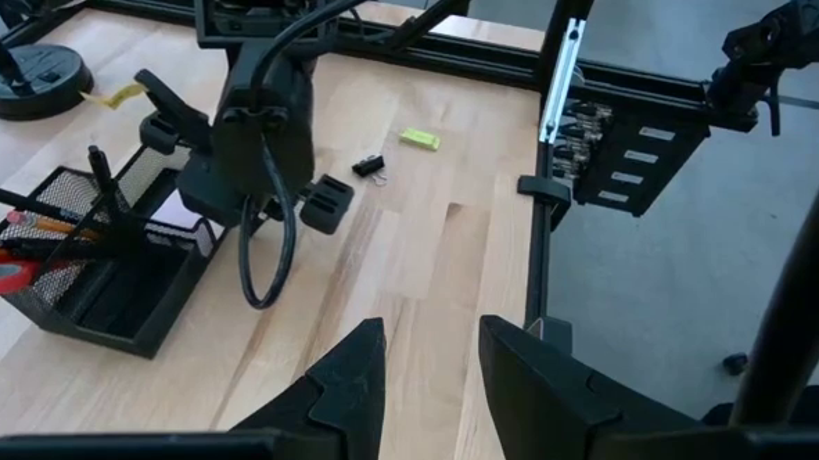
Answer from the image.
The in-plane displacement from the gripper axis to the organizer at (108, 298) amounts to 26cm to the left and 12cm down.
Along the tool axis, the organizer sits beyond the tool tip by 26cm.
